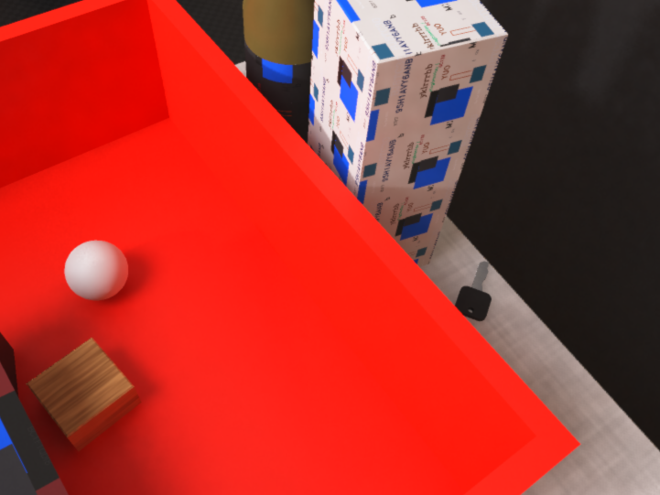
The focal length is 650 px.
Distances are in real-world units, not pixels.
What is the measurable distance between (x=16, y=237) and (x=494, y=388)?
13.83 inches

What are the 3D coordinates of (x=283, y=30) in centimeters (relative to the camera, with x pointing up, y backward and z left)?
(13.4, -39.9, 2.9)

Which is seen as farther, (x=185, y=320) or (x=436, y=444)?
(x=185, y=320)

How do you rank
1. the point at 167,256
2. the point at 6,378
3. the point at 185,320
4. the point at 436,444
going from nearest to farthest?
the point at 6,378
the point at 436,444
the point at 185,320
the point at 167,256

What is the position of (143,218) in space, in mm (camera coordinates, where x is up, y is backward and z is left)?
(22, -481, 138)

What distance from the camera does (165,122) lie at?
0.54m

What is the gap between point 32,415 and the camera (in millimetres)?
392

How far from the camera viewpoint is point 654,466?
0.40 m

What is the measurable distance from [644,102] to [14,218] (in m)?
0.55

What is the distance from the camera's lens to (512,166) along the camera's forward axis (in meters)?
0.80

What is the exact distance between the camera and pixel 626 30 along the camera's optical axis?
58.5cm

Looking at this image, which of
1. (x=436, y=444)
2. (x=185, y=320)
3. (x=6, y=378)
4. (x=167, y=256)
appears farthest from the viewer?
(x=167, y=256)

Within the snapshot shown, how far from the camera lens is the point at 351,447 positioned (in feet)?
1.29

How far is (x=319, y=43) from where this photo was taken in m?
0.36

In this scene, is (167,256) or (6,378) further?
(167,256)

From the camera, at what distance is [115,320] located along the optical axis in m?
0.43

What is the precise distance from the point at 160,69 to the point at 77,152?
0.303 ft

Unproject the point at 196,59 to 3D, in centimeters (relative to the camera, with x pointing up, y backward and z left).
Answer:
(12.2, -42.3, 8.7)

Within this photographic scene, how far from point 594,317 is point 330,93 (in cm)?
55.8

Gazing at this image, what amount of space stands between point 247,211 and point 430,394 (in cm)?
20.1

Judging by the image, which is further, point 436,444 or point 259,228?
point 259,228

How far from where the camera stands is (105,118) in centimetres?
50.1

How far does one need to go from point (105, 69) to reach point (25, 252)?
143mm
